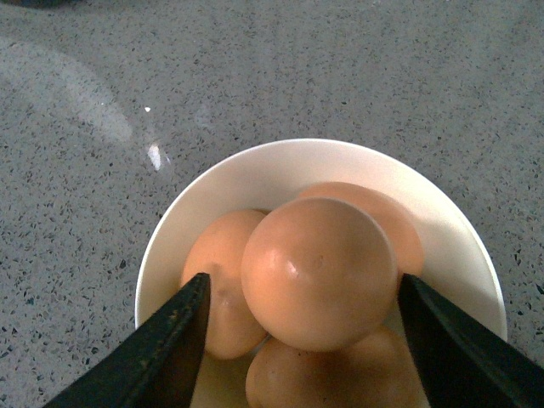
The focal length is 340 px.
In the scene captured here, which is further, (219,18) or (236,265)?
(219,18)

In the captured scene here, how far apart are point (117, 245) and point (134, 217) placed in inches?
0.65

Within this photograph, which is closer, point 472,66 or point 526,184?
point 526,184

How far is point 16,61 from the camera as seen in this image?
24.1cm

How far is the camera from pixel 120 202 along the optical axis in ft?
0.582

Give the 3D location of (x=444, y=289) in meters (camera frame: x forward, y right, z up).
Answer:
(0.119, 0.061, -0.029)

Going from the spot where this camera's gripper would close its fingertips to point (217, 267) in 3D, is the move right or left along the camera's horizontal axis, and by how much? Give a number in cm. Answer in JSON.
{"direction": "left", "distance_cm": 2.6}

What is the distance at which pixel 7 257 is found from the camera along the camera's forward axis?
16.4 cm

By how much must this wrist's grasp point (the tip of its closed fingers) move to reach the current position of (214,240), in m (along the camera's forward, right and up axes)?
(0.017, -0.028, 0.011)

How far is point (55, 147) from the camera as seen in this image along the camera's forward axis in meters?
0.199

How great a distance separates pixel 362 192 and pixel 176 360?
3.34 inches

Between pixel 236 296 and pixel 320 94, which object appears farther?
pixel 320 94

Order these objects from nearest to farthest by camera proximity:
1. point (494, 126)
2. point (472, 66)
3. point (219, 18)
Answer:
1. point (494, 126)
2. point (472, 66)
3. point (219, 18)

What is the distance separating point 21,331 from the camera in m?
0.146

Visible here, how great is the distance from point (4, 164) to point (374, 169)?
0.670ft

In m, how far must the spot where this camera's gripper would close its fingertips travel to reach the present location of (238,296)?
0.022

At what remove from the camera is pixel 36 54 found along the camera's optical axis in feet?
0.801

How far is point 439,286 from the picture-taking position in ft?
0.398

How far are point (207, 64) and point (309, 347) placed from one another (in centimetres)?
20.8

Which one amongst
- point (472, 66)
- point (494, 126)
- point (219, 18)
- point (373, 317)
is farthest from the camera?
point (219, 18)

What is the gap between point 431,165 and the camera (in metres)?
0.184

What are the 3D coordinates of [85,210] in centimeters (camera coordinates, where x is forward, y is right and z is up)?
(17.6, -9.8, -0.1)

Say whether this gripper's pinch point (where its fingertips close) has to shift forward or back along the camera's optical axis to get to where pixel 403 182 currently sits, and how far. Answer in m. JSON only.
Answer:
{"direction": "forward", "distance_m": 0.025}

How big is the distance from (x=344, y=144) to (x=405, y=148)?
77 millimetres

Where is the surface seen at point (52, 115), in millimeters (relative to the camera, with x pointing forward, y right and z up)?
(212, -140, 59)

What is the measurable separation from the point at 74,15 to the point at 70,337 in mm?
254

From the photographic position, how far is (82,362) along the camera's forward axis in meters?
0.139
